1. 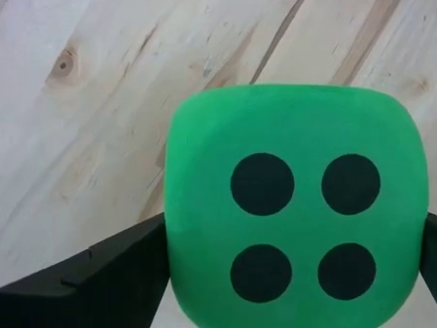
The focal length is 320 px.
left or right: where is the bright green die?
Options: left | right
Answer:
right
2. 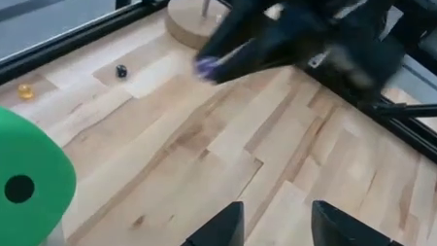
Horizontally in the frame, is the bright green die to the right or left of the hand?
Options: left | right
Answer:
left
